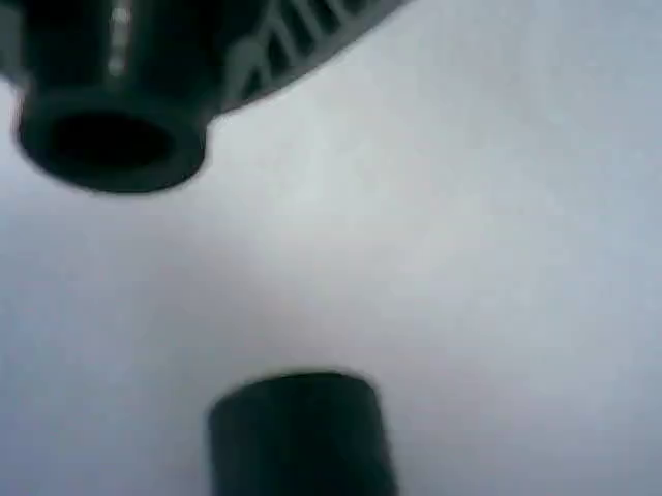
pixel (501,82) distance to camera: 132 millimetres.
